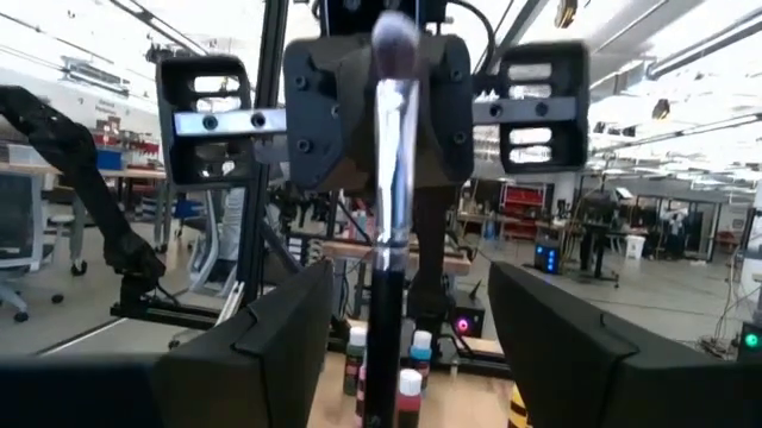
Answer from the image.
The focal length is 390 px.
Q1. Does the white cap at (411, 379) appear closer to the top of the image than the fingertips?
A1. No.

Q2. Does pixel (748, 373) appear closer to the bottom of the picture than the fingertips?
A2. Yes.

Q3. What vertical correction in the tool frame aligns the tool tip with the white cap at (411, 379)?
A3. The up/down move of the end effector in its own frame that lines it up with the white cap at (411, 379) is 11.7in down.

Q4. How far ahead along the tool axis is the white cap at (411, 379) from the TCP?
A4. The remaining forward travel before the fingers are even with the white cap at (411, 379) is 10.5in.

